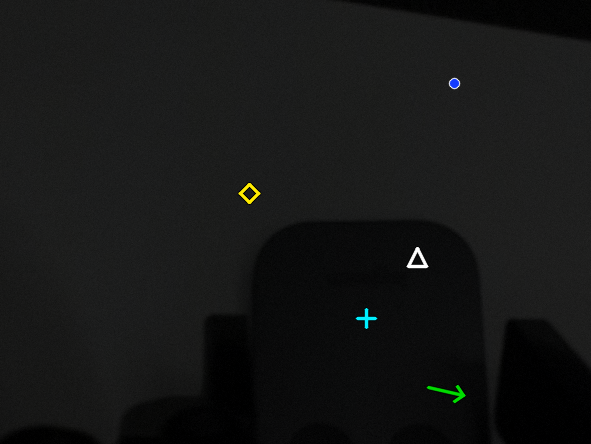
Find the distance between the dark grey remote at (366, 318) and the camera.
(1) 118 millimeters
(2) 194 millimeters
(2)
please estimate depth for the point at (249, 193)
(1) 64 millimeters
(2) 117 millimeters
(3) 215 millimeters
(3)
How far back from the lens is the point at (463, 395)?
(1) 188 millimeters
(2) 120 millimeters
(1)
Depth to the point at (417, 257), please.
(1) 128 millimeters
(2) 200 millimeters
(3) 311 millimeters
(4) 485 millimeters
(2)
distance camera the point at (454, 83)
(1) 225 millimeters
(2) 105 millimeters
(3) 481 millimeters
(1)
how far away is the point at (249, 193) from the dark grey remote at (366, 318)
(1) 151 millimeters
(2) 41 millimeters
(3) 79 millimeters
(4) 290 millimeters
(2)
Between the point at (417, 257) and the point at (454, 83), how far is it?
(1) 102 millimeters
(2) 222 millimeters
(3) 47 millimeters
(3)
